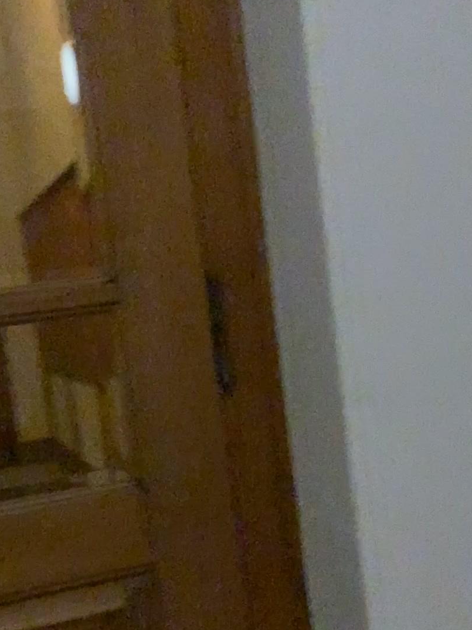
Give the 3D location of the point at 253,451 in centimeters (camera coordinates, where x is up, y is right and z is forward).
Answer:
(-26, 3, 178)

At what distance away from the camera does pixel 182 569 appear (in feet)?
5.65

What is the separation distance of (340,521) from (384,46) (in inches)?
31.3

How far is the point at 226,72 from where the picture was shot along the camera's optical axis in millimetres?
1742

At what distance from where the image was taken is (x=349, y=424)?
1.56 m

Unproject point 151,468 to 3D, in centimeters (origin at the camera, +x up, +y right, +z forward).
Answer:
(-28, -15, 170)

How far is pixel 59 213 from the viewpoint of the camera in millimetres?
1665

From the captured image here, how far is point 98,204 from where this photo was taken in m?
1.67

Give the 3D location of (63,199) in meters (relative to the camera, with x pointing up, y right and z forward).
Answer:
(0.20, -0.30, 1.67)

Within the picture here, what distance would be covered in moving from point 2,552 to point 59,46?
0.89 meters

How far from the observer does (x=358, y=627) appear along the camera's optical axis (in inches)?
62.5

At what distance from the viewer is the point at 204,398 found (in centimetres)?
175

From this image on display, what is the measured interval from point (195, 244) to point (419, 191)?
1.35 ft

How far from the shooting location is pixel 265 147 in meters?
1.66

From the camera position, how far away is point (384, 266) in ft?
5.21

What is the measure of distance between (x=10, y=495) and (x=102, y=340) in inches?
12.4
